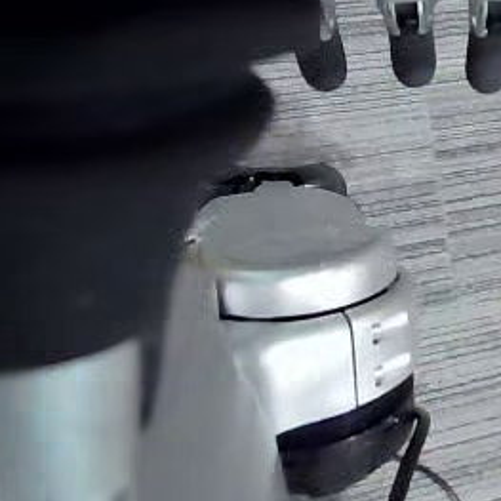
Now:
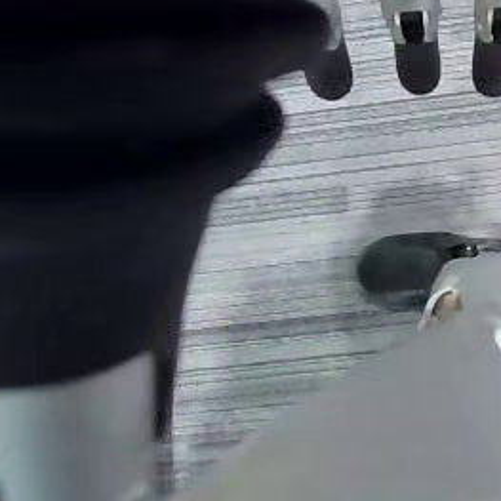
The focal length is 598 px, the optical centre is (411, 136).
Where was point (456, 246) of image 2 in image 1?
[238, 177]
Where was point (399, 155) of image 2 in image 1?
hidden
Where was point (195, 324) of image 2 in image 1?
out of view
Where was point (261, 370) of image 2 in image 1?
hidden
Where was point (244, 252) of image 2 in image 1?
out of view
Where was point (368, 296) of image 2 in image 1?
hidden
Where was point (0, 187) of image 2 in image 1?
on the gripper
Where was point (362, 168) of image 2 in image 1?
hidden
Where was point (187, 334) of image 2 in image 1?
out of view
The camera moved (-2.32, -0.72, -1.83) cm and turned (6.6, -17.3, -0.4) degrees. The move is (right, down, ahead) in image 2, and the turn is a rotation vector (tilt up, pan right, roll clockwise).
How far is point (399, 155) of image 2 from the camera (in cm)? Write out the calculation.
Same point in image 1: hidden, so can't triangulate
Depth by eye ≈ 57.1 cm
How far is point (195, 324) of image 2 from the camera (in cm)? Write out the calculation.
Same point in image 1: out of view, so can't triangulate
Depth by eye ≈ 57.7 cm
